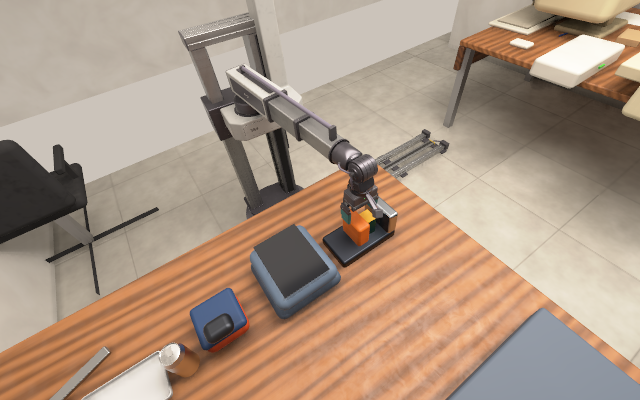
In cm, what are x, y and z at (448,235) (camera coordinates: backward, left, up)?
(-107.5, -47.2, -13.0)

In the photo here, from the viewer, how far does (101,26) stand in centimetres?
331.9

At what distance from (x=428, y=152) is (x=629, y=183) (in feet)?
4.520

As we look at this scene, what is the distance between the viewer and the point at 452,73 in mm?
3302

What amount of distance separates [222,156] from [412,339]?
229.4 cm

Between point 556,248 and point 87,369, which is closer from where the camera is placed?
point 87,369

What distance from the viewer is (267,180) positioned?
2412mm

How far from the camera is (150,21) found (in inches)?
139.25

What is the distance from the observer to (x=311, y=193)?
126.9 cm

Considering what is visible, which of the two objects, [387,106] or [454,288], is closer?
[454,288]

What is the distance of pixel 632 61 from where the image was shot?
1.419 m

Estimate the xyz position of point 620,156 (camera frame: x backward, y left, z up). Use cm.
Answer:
(-226.3, -232.2, 33.6)

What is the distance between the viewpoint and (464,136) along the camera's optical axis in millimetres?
2571

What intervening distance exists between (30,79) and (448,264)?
4566mm

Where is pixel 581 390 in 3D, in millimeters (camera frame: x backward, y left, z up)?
(-674, -602, -438)

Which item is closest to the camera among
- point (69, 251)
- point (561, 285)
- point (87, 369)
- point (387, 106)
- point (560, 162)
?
point (87, 369)

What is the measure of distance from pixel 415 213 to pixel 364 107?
210.1 centimetres

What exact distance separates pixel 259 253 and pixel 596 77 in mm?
2113

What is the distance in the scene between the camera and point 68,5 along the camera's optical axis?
10.097ft

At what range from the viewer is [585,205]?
1.994 metres

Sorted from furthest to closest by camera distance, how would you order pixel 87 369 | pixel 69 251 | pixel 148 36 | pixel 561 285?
pixel 148 36, pixel 69 251, pixel 561 285, pixel 87 369

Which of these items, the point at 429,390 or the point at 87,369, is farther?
the point at 87,369

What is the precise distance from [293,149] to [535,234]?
75.57 inches
